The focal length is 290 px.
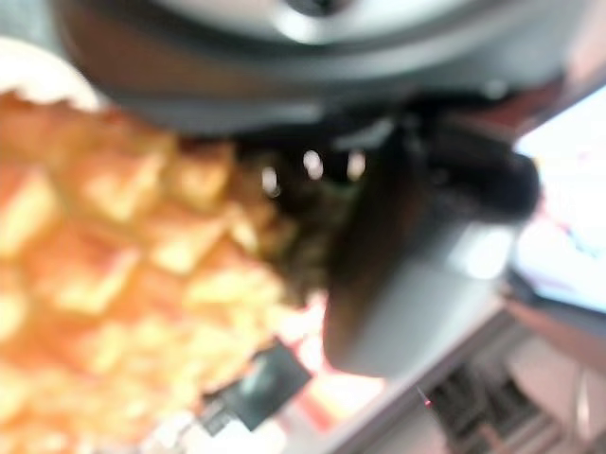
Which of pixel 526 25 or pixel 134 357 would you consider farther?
pixel 134 357

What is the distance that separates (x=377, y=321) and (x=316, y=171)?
0.169 feet

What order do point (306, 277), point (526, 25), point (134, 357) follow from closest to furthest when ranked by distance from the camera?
point (526, 25), point (134, 357), point (306, 277)

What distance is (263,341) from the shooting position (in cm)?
9.4

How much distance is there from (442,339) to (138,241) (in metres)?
0.07

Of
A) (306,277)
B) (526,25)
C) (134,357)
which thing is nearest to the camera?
(526,25)

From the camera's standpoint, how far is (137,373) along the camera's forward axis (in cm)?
6.9

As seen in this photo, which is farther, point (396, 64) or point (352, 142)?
point (352, 142)

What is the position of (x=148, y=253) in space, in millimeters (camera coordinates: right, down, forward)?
(-36, 3, 62)

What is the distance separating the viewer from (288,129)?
0.204ft

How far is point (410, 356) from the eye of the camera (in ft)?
0.24

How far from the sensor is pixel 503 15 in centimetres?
4.2

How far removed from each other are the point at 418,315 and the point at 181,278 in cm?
5.4

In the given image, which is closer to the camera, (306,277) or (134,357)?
(134,357)

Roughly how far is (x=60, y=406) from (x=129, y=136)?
61 millimetres

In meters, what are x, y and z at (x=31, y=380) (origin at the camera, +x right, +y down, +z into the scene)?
(-0.055, 0.027, 0.055)

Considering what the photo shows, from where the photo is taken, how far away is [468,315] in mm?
61

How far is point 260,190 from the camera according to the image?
80 millimetres

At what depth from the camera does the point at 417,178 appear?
0.05m

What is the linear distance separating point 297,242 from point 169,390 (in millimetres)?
53

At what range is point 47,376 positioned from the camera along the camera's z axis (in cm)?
5.6

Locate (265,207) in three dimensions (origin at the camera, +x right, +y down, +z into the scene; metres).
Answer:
(-0.014, -0.009, 0.080)

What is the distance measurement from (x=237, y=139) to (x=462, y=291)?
6.0 centimetres
